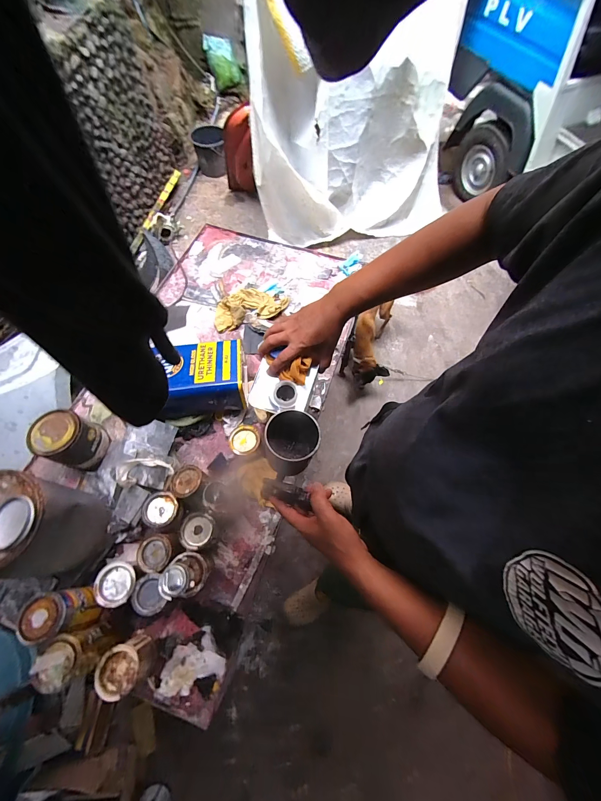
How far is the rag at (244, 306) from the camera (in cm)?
94.0
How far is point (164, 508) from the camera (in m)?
0.634
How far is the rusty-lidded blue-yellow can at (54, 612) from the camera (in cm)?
55.1
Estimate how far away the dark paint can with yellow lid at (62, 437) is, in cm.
68.3
